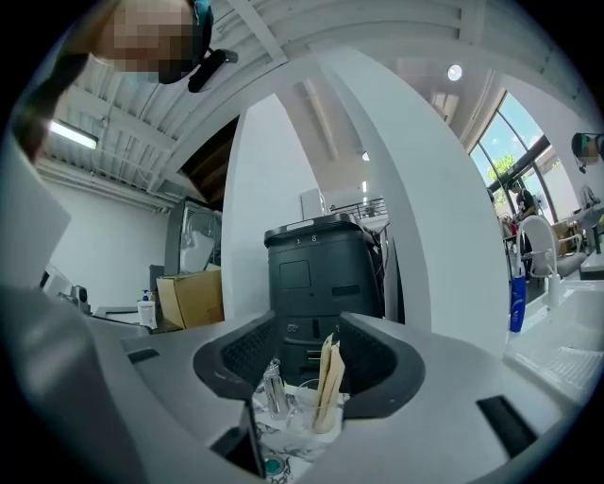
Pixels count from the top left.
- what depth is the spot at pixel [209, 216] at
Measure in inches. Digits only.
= 59.3
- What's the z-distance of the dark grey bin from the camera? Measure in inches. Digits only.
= 24.2
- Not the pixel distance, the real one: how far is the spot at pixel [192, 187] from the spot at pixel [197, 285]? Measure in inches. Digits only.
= 85.0
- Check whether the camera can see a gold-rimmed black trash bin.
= No.
